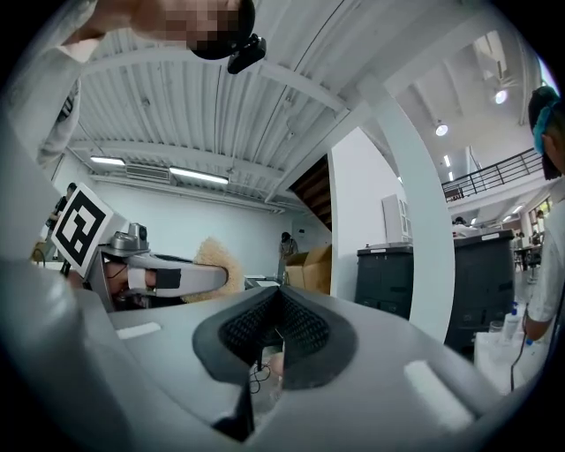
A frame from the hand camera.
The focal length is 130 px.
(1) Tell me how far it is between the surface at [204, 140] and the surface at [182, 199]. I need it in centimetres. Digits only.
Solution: 201.0
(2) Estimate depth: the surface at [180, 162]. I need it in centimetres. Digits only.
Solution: 235.8
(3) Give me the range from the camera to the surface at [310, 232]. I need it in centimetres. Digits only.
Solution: 446.2
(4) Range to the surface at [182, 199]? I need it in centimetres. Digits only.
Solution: 309.1
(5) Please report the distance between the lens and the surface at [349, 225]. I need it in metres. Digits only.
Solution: 1.399
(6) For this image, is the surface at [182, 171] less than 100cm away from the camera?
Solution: No
